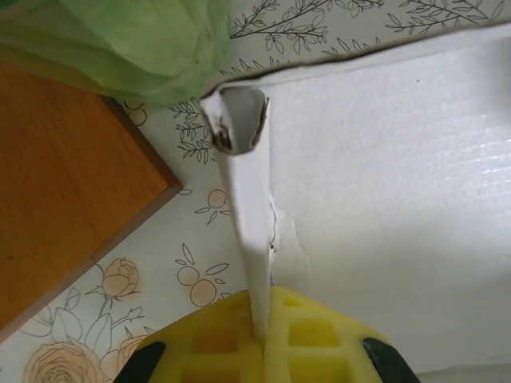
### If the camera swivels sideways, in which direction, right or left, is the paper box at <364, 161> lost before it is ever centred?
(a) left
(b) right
a

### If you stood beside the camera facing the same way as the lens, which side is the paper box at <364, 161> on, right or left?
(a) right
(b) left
a

